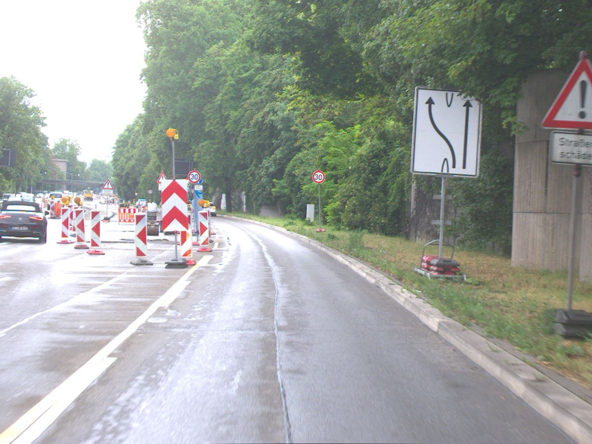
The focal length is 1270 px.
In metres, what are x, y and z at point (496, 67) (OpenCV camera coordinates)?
(3.50, -2.68, 22.04)

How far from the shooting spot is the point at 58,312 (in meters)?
17.0

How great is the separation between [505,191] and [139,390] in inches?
915

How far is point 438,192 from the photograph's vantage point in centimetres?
4558

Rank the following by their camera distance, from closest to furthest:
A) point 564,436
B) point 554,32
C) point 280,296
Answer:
point 564,436
point 280,296
point 554,32

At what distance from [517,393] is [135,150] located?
2034cm

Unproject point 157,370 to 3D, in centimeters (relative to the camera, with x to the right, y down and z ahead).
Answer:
(-123, 131, 1124)

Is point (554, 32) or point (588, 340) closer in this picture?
point (588, 340)

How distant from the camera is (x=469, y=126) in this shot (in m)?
23.2

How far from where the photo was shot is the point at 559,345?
11.9 m

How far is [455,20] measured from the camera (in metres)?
21.7

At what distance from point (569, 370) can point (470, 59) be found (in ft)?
40.6

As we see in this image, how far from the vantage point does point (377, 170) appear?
204ft

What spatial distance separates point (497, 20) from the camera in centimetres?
2218

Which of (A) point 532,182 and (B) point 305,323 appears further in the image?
(A) point 532,182

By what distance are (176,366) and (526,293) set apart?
9.39 metres

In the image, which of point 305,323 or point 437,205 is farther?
point 437,205

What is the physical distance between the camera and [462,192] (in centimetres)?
3723

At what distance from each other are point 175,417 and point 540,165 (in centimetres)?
1899

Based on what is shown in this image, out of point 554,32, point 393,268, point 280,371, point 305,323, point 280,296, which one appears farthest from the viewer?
point 393,268

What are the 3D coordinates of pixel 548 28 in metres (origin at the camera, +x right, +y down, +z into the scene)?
(4.57, -3.48, 22.90)

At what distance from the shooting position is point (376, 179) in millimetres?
62280

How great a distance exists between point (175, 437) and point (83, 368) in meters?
3.43
